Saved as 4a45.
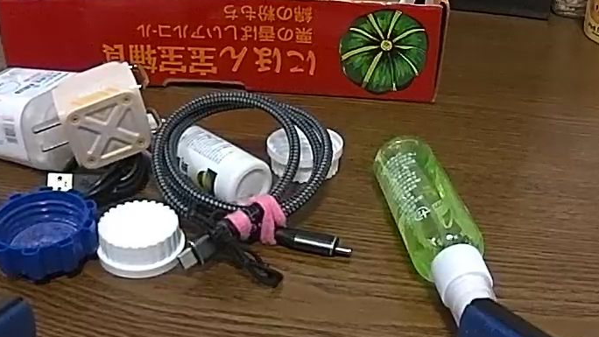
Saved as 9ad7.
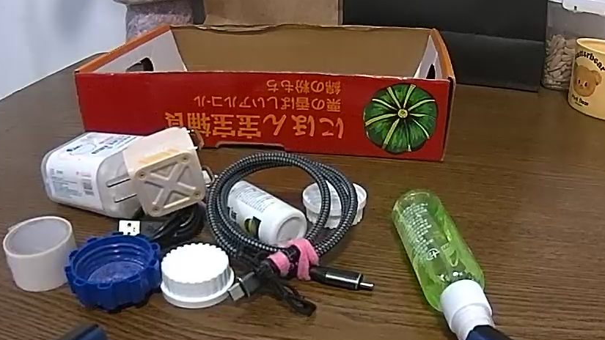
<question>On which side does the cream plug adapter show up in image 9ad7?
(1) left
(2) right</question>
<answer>(1) left</answer>
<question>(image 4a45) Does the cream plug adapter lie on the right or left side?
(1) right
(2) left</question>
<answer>(2) left</answer>
